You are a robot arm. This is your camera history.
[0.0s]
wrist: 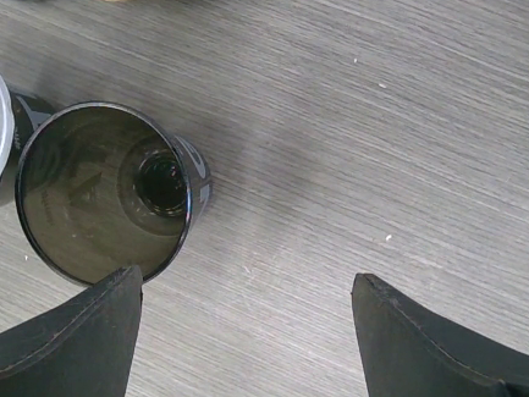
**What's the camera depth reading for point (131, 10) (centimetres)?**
30.5 cm

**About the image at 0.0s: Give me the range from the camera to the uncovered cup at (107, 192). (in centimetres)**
29.7 cm

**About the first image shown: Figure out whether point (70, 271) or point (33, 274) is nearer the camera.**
Point (70, 271)

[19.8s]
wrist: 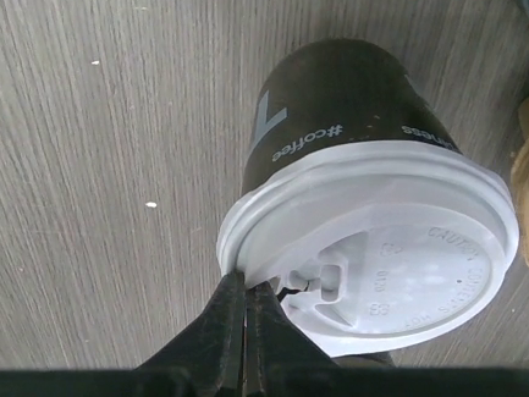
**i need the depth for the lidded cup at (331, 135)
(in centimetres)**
12.5 cm

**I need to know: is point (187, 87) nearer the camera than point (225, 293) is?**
Nope

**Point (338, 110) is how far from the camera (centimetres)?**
13.5 cm

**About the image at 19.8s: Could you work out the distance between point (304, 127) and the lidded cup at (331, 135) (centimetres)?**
1.2 cm

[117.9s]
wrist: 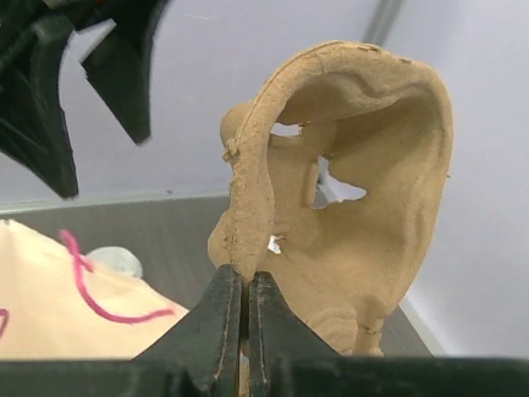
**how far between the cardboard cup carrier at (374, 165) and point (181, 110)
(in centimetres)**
66.1 cm

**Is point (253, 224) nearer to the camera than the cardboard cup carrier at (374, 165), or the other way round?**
Point (253, 224)

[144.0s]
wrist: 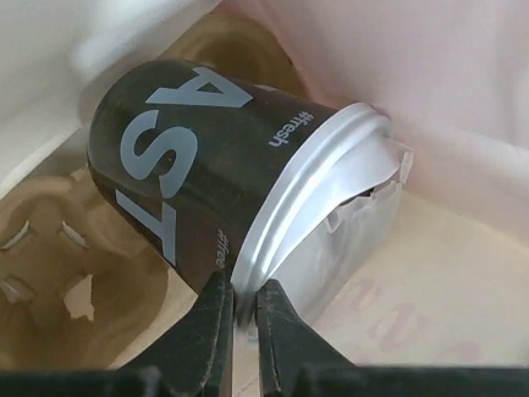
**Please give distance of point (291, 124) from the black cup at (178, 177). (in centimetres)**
3.9 cm

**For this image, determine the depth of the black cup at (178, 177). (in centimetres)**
15.0 cm

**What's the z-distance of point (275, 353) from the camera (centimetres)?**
8.1 cm

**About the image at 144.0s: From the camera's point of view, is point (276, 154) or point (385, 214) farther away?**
Point (385, 214)

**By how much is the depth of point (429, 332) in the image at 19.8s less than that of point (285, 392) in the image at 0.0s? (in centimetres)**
16.4 cm

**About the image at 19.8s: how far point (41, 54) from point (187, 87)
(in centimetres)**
6.3 cm

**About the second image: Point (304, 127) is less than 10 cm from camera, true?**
Nope

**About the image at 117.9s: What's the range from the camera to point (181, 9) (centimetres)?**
68.8 cm

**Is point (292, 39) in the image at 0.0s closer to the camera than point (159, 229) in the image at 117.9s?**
Yep

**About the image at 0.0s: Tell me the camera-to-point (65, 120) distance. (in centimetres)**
22.6 cm

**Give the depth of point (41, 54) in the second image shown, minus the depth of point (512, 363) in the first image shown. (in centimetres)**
13.0 cm

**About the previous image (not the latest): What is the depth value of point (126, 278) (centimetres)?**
35.5 cm

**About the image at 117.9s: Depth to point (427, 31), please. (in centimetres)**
76.8 cm

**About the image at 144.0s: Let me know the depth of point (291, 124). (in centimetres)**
14.1 cm

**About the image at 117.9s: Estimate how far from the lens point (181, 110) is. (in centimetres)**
80.4 cm

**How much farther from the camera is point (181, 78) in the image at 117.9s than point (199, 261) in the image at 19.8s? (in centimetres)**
47.7 cm

